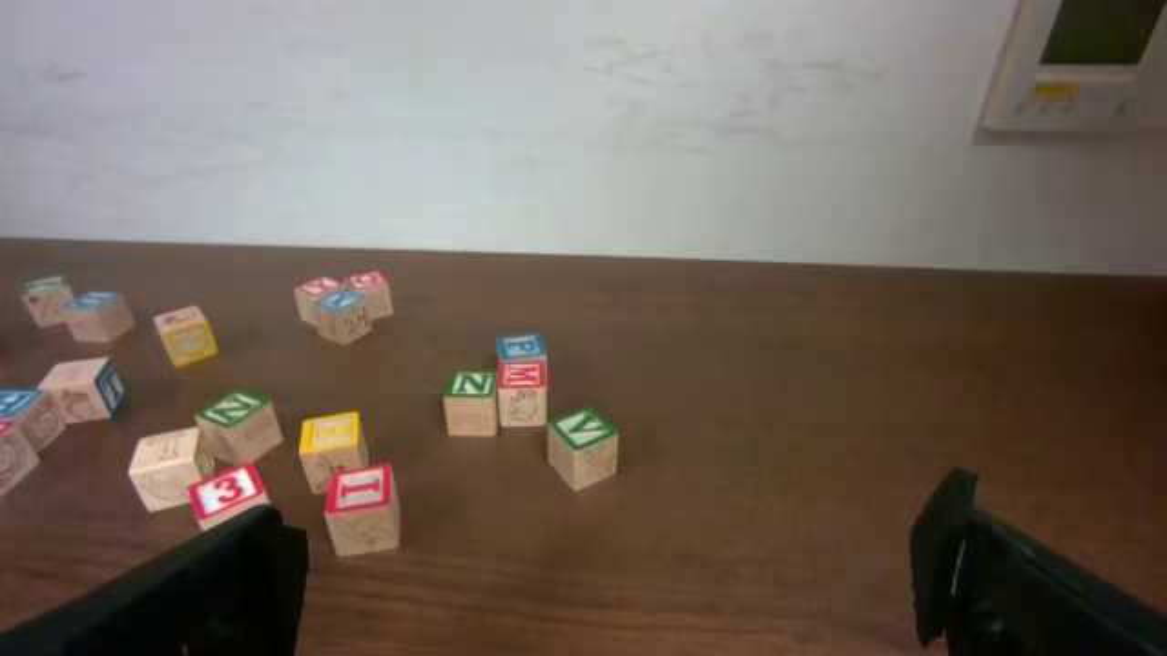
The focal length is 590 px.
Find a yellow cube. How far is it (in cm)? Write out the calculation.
Position in the image: (185, 328)
Edges: (178, 311), (194, 361)
Size in the image = √((194 − 178)² + (361 − 311)²) = 52 px
Physical size ≈ 4.0 cm
Depth = focal length × physical size ÷ size in the image = 590 × 4.0 ÷ 52 = 45.4 cm
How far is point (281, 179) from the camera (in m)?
0.61
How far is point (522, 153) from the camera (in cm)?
57.9
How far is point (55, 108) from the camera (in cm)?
58.5
